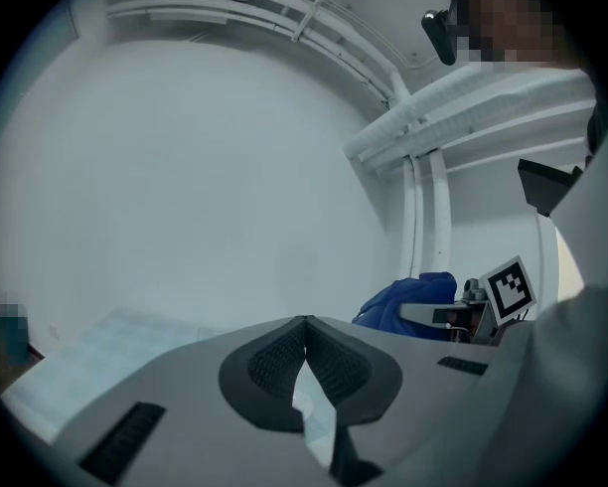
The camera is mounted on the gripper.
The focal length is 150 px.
Next, the distance between the surface at [213, 298] and the surface at [271, 207].
1) 32.6 cm 2) 48.8 cm 3) 21.8 cm
Answer: 2)
The surface at [275, 183] closer than 30 cm to the lens?
1) Yes 2) No
Answer: 2)
Of the surface at [271, 207] and the surface at [305, 102], which one is farther from the camera?
1) the surface at [305, 102] 2) the surface at [271, 207]
Answer: 1)
